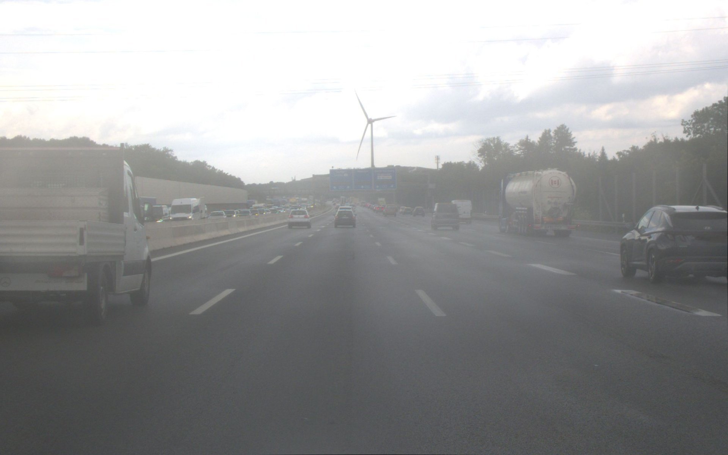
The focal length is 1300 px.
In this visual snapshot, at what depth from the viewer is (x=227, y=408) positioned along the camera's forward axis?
33.1ft

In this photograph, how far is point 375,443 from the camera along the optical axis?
8.47 m

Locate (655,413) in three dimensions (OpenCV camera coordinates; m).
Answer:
(2.21, 1.43, 9.80)

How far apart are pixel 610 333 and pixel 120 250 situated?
21.0ft

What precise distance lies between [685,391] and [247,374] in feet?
13.1

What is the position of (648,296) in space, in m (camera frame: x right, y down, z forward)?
(5.23, 1.34, 23.71)

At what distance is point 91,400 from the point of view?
10408 mm

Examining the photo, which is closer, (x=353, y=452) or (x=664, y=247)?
(x=353, y=452)

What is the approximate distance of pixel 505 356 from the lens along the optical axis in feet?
45.5

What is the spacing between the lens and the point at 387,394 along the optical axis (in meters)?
10.9

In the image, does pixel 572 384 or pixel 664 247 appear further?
pixel 664 247

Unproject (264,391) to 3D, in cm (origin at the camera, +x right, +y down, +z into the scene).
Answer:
(-83, 144, 1114)

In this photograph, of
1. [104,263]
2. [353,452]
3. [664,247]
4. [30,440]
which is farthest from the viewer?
[664,247]

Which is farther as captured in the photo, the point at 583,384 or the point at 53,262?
the point at 53,262

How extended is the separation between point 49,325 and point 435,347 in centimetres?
435

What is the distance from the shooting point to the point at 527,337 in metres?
15.8

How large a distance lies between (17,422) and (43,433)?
1.70 ft

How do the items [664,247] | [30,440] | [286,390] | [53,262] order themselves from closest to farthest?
[30,440], [286,390], [53,262], [664,247]

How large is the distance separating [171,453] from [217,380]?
138 inches

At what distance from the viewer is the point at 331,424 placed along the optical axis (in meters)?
9.28

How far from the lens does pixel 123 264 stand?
17255 millimetres

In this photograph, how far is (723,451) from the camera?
8.40 m

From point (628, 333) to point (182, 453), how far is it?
9.40 metres
